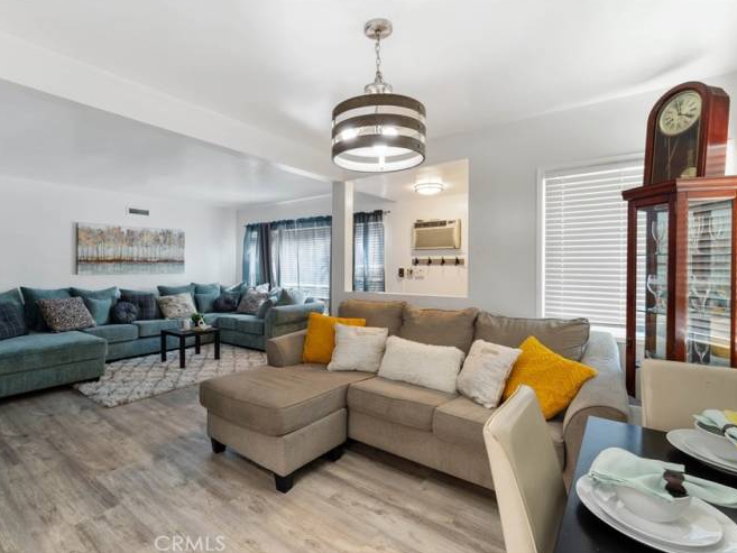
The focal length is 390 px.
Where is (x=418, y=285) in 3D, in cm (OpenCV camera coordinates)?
(74, 13, 588)

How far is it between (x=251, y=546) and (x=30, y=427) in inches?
95.5

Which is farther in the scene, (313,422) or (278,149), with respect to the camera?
(278,149)

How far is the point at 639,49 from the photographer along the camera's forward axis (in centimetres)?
218

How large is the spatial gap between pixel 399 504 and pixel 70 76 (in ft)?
9.93

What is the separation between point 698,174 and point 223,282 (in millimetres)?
7198

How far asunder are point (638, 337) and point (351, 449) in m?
2.03

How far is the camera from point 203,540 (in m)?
1.78

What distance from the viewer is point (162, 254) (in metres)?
6.45

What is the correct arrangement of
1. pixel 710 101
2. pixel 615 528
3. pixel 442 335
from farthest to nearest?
pixel 442 335 > pixel 710 101 > pixel 615 528

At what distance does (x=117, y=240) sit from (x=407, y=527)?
19.6 ft

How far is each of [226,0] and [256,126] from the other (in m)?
1.52

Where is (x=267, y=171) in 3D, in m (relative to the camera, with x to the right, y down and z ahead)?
(-1.24, -1.28, 4.64)

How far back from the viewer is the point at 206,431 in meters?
2.79

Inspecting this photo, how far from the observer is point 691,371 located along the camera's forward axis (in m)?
1.52

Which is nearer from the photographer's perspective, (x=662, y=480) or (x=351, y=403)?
(x=662, y=480)

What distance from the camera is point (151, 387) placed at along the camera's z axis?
3889 mm

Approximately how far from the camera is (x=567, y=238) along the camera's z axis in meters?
3.04

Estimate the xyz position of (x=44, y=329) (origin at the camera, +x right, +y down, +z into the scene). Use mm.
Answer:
(-4013, 652, 4578)

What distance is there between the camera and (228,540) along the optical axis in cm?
179

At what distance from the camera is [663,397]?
1530mm

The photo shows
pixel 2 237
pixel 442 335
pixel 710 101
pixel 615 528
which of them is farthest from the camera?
pixel 2 237

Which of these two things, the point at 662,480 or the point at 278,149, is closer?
the point at 662,480
